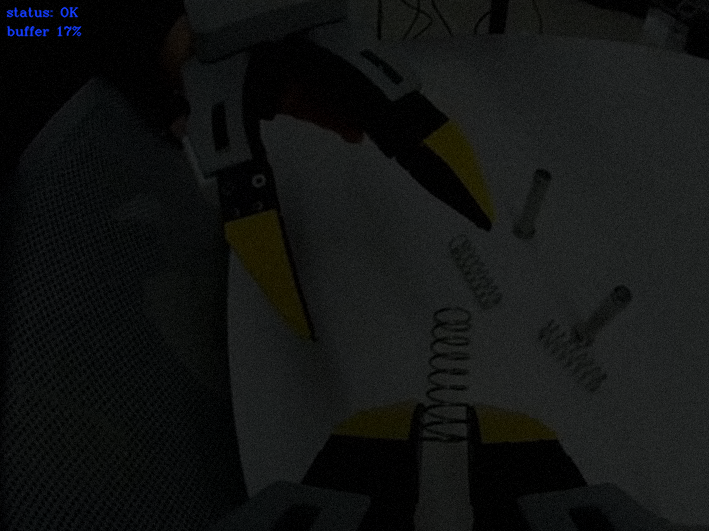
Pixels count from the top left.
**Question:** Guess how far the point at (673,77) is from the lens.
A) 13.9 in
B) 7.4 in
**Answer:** A

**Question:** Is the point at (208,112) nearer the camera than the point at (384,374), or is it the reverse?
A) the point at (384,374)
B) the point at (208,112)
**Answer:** B

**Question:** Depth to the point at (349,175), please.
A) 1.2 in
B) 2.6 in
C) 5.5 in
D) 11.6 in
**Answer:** D

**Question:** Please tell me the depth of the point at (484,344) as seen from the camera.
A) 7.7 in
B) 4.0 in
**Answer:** A

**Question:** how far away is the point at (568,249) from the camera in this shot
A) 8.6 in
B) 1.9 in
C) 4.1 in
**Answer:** A

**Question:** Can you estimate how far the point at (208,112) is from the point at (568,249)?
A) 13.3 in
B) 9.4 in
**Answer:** B

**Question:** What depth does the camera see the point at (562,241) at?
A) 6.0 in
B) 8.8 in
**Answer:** B

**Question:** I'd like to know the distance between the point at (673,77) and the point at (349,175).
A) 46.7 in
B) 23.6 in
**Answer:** B

